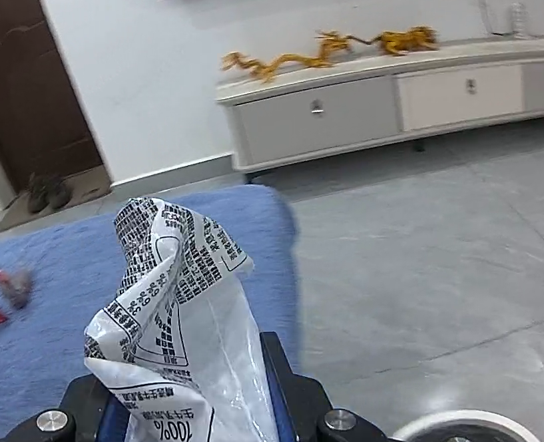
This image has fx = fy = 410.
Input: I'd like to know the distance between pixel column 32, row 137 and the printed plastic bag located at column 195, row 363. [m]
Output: roughly 2.65 metres
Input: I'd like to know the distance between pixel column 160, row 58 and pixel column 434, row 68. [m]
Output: roughly 1.08 metres
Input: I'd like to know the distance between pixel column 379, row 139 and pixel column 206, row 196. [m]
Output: roughly 1.10 metres
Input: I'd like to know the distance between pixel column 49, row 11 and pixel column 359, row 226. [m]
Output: roughly 1.49 metres
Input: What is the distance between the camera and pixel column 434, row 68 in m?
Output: roughly 1.37 metres
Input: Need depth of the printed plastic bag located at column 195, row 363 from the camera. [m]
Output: roughly 0.10 metres
